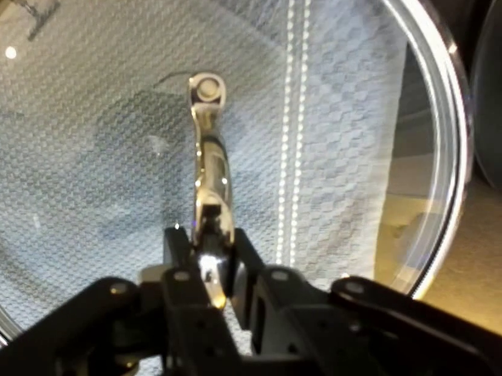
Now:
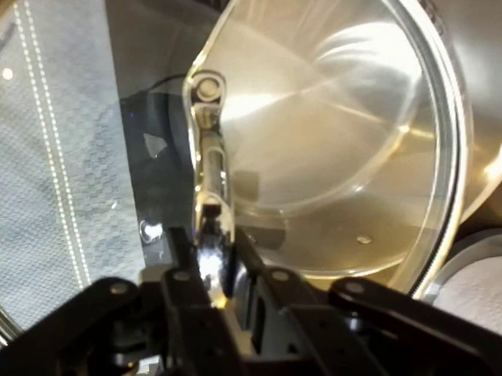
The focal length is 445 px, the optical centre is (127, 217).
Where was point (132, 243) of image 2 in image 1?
[363, 247]
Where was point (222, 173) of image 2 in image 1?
moved
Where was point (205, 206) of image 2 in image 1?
moved
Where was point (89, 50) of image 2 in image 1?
out of view
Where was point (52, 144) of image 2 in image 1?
[293, 91]
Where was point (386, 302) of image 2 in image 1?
on the gripper
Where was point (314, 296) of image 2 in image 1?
on the gripper
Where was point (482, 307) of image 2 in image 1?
out of view
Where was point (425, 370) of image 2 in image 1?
on the gripper
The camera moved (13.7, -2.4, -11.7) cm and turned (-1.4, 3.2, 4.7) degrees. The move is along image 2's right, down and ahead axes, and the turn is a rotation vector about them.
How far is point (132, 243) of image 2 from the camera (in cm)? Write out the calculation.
In image 1: (363, 247)
Lens distortion: small
With the camera's turn undone = (363, 247) rotated by (1.4, -3.2, -4.7) degrees = (333, 218)
Shift in x = 333 - 132 = 201 px
Pixels from centre = 333 - 127 = 206 px
Depth = (focal length * move right - pixels from centre * move ahead) / shift = (445 * 13.7 - 206 * (-11.7)) / 201 = (6096.5 - (-2410.2)) / 201 = 8506.7 / 201 = 42.3 cm
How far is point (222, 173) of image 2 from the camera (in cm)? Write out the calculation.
In image 1: it moved, so can't triangulate
Depth ≈ 17.0 cm
